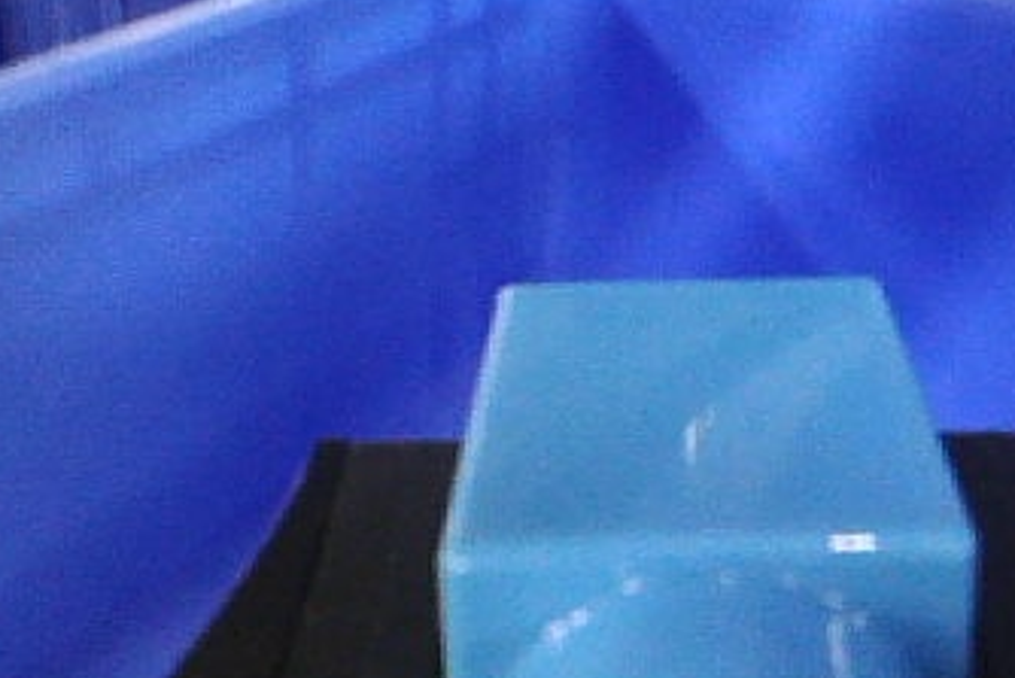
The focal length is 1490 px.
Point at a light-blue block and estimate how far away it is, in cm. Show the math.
Location: (703, 463)
Edge pixels: (442, 604), (974, 595)
Size in the image = √((974 − 442)² + (604 − 595)²) = 532 px
Actual size ≈ 3.1 cm
Distance from the camera = focal length × actual size ÷ size in the image = 1490 × 3.1 ÷ 532 = 8.7 cm
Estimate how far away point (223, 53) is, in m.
0.374
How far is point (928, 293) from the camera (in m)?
0.478
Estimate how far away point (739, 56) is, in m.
0.482
